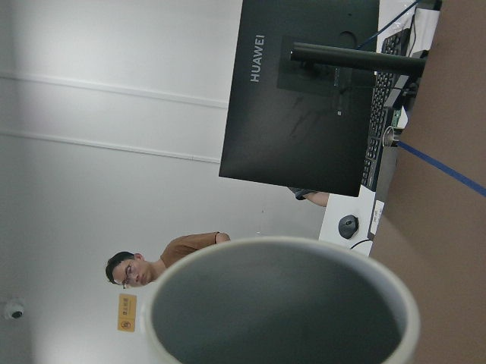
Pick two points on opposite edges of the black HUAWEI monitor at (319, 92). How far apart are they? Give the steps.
Physical size ≈ 31.7 cm
Edge pixels: (231, 80), (371, 99)
Size in the image = √((371 − 231)² + (99 − 80)²) = 141 px
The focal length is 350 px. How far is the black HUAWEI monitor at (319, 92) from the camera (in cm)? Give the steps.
Distance from the camera = focal length × physical size / size in the image = 350 × 31.7 / 141 = 78.7 cm
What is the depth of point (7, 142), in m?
2.61
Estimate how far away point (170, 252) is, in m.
2.05
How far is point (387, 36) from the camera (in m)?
1.03
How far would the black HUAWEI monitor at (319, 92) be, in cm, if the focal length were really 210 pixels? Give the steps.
Distance from the camera = focal length × physical size / size in the image = 210 × 31.7 / 141 = 47.2 cm
